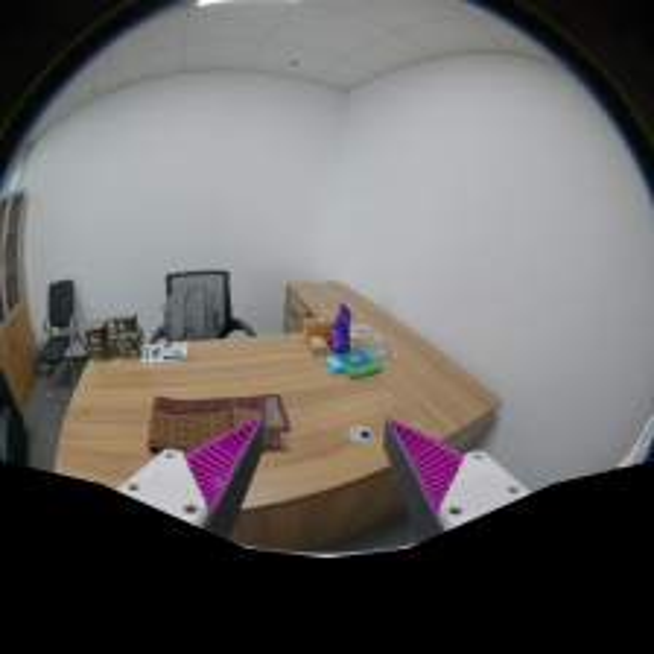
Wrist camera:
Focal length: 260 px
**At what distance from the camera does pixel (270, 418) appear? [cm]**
64.5

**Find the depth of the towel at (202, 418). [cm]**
58.6

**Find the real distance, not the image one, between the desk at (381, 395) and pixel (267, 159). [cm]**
188.7

